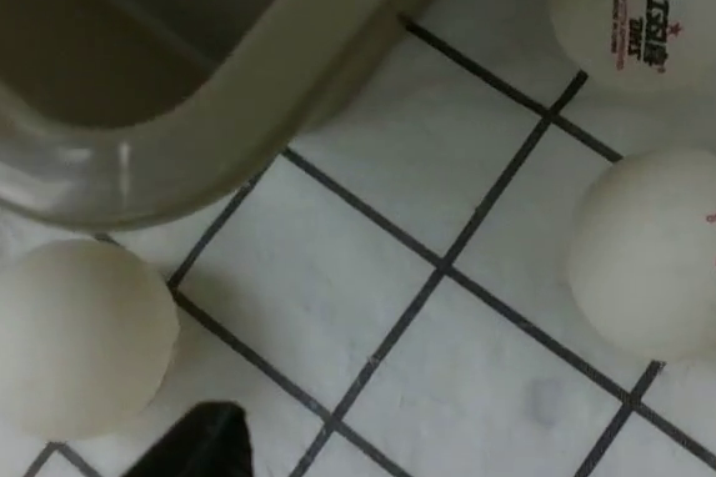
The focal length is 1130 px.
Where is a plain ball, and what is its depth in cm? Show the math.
Position in the image: (76, 314)
Endpoints: (19, 426), (125, 250)
Span in the image = √((125 - 19)² + (426 - 250)²) = 205 px
Physical span ≈ 4.0 cm
Depth = focal length · physical span / span in the image = 1130 · 4.0 / 205 = 22.0 cm
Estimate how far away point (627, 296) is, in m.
0.20
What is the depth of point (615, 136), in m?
0.24
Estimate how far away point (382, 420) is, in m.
0.23
